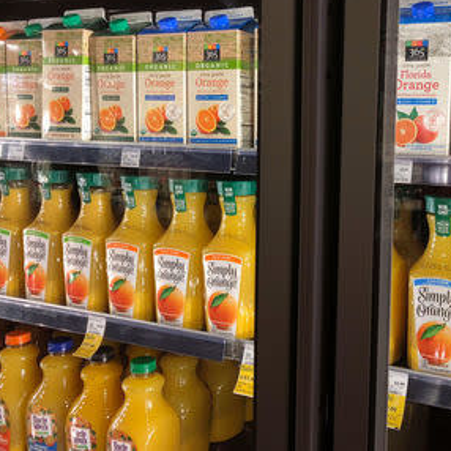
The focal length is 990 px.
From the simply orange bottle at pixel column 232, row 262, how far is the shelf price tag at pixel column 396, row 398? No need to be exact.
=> A straight line from the simply orange bottle at pixel column 232, row 262 to the shelf price tag at pixel column 396, row 398 would be 0.4 m long.
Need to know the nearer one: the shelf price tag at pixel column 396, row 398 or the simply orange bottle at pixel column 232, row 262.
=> In this photo, of the shelf price tag at pixel column 396, row 398 and the simply orange bottle at pixel column 232, row 262, the one closer to the camera is the shelf price tag.
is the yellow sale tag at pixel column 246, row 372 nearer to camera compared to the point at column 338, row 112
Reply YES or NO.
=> NO
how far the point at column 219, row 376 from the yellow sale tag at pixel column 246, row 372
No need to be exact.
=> From the point at column 219, row 376 to the yellow sale tag at pixel column 246, row 372 it is 0.3 m.
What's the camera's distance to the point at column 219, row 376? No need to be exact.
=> In camera coordinates, the point at column 219, row 376 has a depth of 1.8 m.
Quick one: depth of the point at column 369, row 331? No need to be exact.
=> The point at column 369, row 331 is at a depth of 1.2 m.
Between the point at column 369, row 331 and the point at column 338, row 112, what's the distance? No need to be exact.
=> The real-world distance between the point at column 369, row 331 and the point at column 338, row 112 is approximately 0.3 m.
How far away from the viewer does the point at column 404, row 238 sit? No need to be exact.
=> The point at column 404, row 238 is at a depth of 1.6 m.
